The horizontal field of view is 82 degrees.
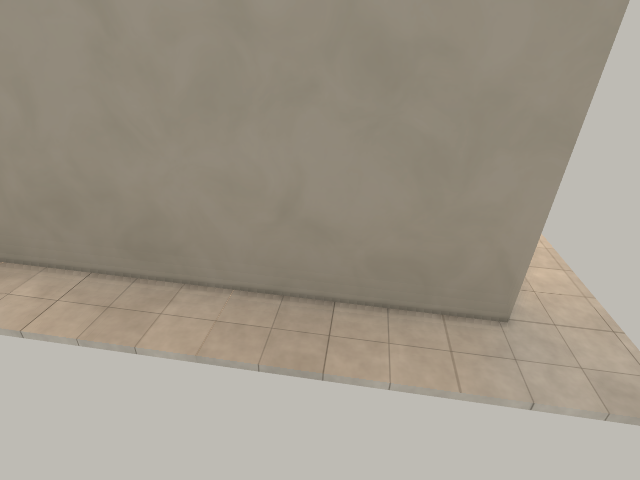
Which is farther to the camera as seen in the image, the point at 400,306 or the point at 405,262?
the point at 400,306

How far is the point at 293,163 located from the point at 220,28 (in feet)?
2.178

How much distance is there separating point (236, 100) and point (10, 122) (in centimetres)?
127.6

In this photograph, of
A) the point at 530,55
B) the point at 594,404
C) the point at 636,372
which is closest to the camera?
the point at 530,55

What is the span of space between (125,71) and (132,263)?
3.718 feet

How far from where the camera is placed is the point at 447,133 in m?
1.677

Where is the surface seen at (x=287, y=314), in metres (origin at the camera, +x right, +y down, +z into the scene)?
(-0.187, 0.430, 2.112)

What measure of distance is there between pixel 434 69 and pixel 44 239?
8.069ft

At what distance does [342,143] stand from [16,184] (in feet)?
6.316

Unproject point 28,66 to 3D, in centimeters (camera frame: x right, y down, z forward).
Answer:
(-143.0, -85.1, 179.7)

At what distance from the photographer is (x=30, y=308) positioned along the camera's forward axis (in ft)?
6.791

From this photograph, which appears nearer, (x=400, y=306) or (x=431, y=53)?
(x=431, y=53)

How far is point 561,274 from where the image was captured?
8.530 ft

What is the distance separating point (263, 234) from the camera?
6.796 ft

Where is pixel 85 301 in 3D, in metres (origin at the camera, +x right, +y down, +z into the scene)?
(-1.371, 0.359, 2.141)

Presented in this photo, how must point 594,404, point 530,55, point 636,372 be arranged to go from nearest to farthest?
point 530,55 → point 594,404 → point 636,372

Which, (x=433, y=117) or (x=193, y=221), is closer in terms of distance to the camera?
(x=433, y=117)

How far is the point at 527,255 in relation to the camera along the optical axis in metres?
1.910

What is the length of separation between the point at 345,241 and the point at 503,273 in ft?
2.852

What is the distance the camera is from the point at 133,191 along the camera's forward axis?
2055 mm

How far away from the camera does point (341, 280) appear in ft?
7.048

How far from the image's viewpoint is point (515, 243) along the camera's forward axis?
1.887 m

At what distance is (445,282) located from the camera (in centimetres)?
205.7
